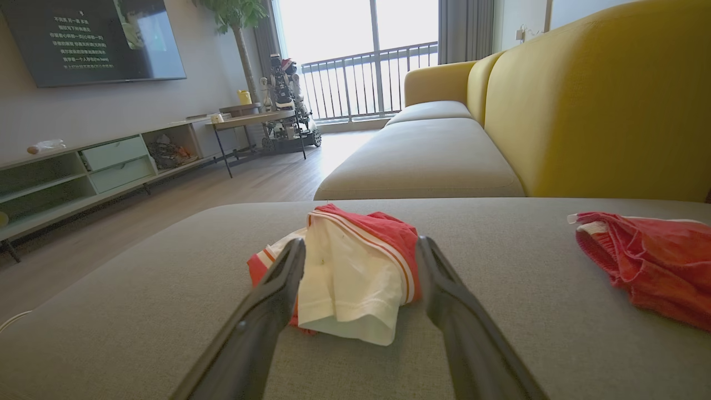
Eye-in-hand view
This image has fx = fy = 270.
Please compare pixel <321, 126> and pixel <540, 330> and say which is nearer to the camera.
Pixel <540, 330>
Depth estimate for pixel <480, 44>, please. In m, please. A rough figure will do.
3.2 m
Guess how far pixel <379, 89> is from the lens. In m, please. A rough figure will do.
3.9 m
distance from pixel <56, 385> to pixel <64, 100>? In m, please. A rough figure will do.
2.6 m
Please tell me the depth of pixel <64, 100> as seen from the camera. In m, please. A rough figure will do.
1.8 m
